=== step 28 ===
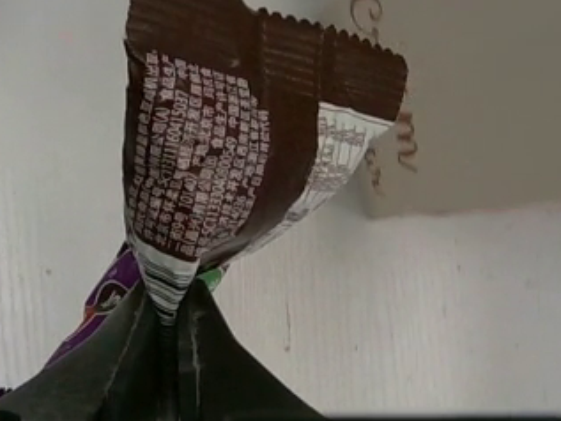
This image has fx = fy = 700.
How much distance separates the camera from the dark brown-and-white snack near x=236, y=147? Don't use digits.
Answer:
Eleven centimetres
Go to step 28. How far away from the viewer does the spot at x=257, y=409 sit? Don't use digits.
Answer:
Eight centimetres
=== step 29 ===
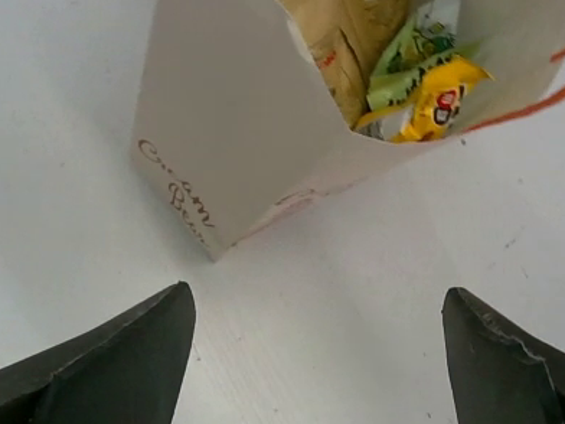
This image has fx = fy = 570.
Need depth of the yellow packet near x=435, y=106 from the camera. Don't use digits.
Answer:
Thirty centimetres
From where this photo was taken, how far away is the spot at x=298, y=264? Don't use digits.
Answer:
Forty-eight centimetres
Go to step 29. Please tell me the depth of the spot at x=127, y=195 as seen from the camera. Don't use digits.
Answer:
Forty-six centimetres
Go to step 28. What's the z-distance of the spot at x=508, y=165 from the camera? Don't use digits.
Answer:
Twenty-four centimetres
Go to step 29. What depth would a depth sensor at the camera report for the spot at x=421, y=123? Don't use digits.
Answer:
Thirty-one centimetres
